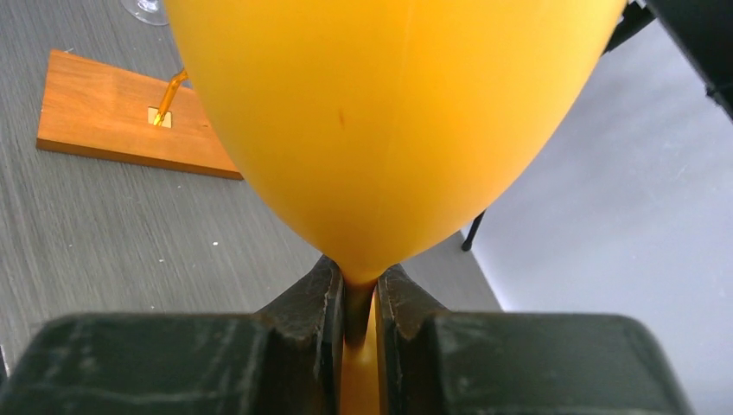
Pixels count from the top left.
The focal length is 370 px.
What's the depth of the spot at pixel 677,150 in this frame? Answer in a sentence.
I'd estimate 22.4 inches.
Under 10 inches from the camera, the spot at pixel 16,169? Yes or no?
no
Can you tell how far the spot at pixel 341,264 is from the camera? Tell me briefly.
3.4 inches, roughly.
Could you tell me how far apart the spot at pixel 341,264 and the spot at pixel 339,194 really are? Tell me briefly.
roughly 1.0 inches
